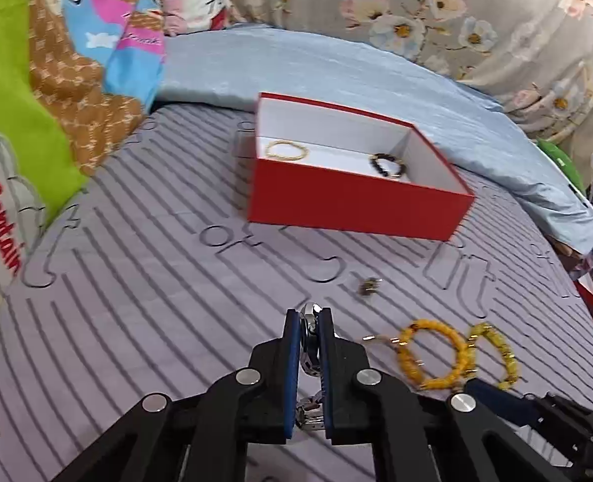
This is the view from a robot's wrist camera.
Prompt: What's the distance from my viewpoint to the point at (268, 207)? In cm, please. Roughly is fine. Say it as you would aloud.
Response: Twenty-six centimetres.

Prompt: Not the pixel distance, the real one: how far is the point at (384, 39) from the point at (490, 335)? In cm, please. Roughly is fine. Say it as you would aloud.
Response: One hundred eighteen centimetres.

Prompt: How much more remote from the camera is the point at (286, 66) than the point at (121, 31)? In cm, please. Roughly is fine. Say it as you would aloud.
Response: Twenty-one centimetres.

